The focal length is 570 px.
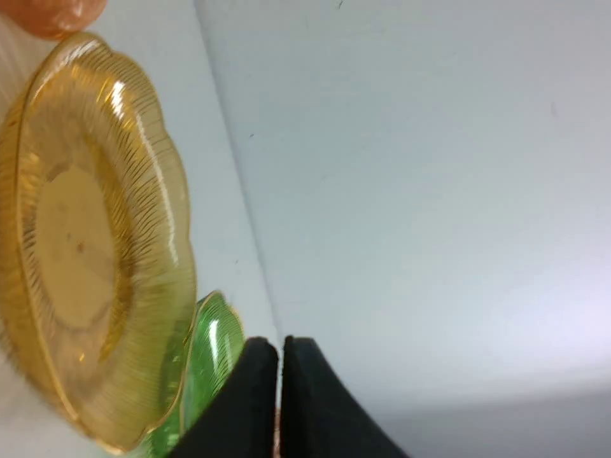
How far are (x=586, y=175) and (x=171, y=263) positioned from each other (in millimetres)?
610

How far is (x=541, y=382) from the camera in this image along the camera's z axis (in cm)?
104.9

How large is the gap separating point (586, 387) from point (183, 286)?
85.6cm

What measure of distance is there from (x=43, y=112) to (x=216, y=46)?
45.2 centimetres

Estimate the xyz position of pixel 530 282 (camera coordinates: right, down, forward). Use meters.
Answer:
(0.351, 0.085, 0.925)

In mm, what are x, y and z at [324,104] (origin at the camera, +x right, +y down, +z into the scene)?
(25, -170, 791)

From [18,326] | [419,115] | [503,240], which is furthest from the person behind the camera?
[503,240]

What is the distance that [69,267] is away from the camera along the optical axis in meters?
0.363

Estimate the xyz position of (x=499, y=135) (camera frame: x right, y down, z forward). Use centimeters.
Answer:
(25.9, -12.6, 79.3)

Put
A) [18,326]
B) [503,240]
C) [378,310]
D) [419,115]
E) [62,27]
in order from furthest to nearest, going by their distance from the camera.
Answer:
[378,310]
[503,240]
[419,115]
[62,27]
[18,326]

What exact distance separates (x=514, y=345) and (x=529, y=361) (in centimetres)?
4.8

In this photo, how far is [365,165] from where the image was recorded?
33.08 inches

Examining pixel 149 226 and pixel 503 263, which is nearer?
pixel 149 226

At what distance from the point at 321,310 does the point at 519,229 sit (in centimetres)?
35.1

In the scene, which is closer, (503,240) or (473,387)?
(503,240)

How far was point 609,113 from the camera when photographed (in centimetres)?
76.6

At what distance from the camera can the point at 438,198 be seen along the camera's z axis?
0.857 m

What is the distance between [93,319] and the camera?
0.388 m

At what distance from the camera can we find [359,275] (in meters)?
0.960

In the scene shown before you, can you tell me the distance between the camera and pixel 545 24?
0.709 metres

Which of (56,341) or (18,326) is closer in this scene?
(18,326)

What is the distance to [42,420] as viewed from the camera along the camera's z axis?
1.079 feet

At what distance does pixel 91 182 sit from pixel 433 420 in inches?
36.63
